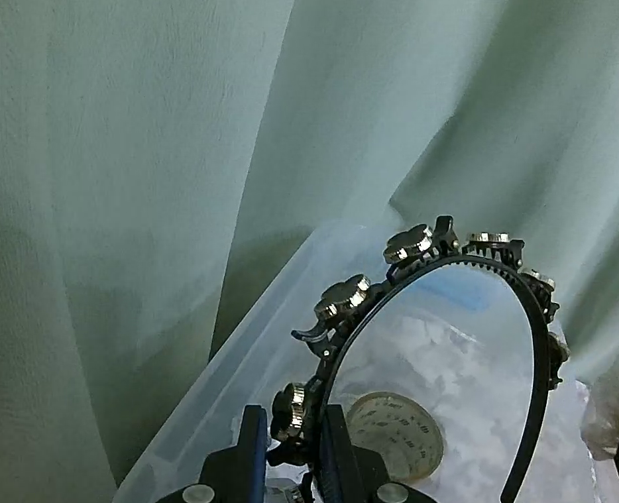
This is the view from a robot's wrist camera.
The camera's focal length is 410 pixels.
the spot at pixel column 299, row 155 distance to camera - 34.9 cm
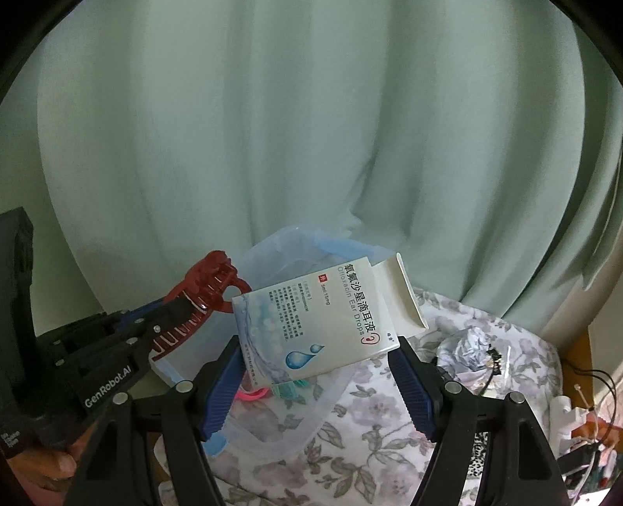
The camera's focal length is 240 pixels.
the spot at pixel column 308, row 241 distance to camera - 39.1 cm
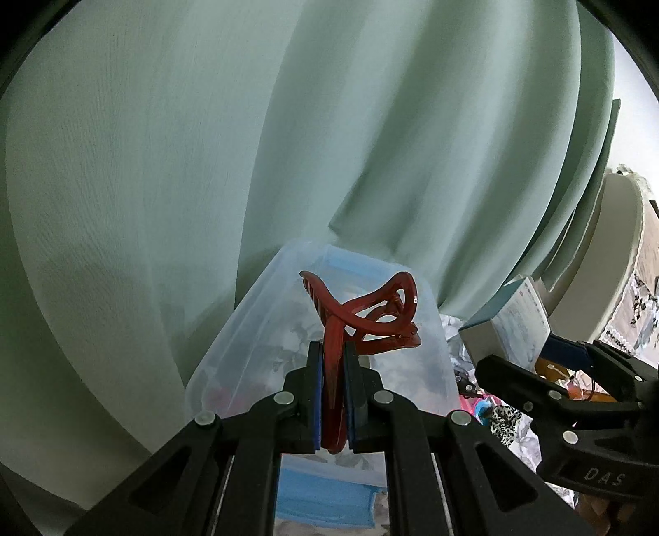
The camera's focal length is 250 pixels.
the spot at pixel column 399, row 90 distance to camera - 30.5 cm
